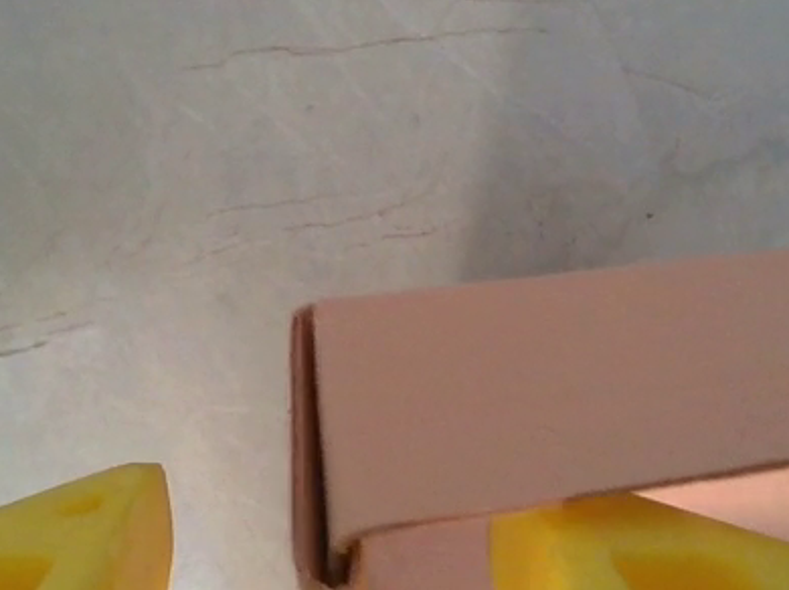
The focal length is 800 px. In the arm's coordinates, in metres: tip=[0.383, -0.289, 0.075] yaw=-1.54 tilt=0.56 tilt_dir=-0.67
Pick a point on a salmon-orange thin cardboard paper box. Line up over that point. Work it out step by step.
Salmon-orange thin cardboard paper box: pixel (567, 407)
Spot straight below the gripper: (218, 395)
Offset right in the image: about 0.016 m
Offset up in the image: about 0.017 m
Image right, in the arm's axes = (cos(yaw), sin(yaw)) = (cos(-1.54), sin(-1.54)) = (0.031, -1.000)
Image up, in the arm's axes = (-sin(yaw), cos(yaw)) = (1.000, 0.031)
Move = offset right * image right + offset up * image up = 0.016 * (0.031, -1.000) + 0.017 * (1.000, 0.031) = (0.017, -0.015) m
Goal = tip + move = (0.383, -0.289) + (0.017, -0.015) = (0.400, -0.304) m
Distance to move = sqrt(0.017^2 + (-0.015)^2) = 0.023 m
Lined up to begin with (within 0.02 m)? 0.023 >= 0.02, so no
